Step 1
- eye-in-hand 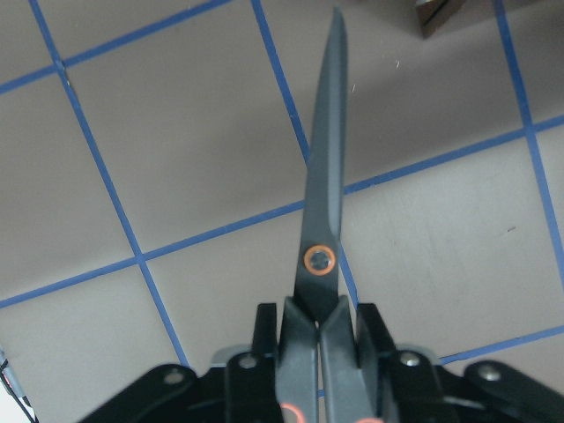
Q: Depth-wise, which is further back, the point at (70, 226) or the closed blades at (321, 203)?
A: The point at (70, 226)
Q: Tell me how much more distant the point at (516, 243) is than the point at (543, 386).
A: Approximately 359 mm
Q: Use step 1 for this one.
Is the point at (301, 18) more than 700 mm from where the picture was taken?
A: No
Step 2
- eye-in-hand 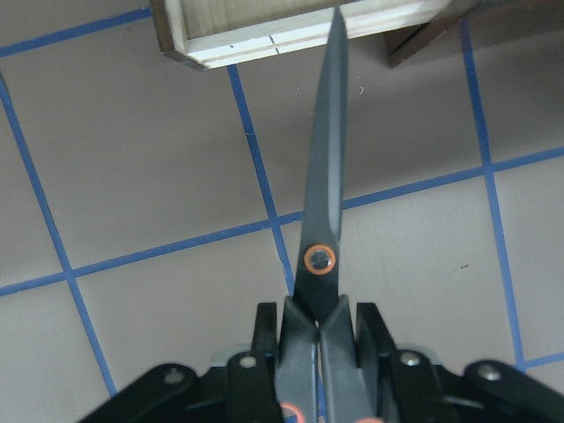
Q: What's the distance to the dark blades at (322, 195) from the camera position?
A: Approximately 142 mm
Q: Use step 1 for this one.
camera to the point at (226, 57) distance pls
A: Approximately 445 mm
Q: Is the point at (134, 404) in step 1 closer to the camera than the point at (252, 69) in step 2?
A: Yes
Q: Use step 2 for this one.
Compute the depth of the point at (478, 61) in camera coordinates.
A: Approximately 410 mm
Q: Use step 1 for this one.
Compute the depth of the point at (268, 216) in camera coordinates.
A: Approximately 478 mm
